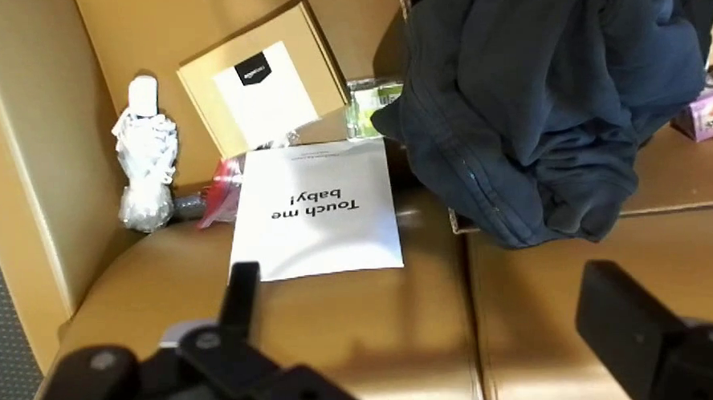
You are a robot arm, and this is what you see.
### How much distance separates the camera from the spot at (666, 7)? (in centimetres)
45.8cm.

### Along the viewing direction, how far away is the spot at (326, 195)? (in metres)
0.864m.

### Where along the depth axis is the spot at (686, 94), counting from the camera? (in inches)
25.4in.

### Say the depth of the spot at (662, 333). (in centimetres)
13.0cm.

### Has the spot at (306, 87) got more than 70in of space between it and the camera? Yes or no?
No.

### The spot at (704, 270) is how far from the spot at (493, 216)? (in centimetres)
22.0cm.

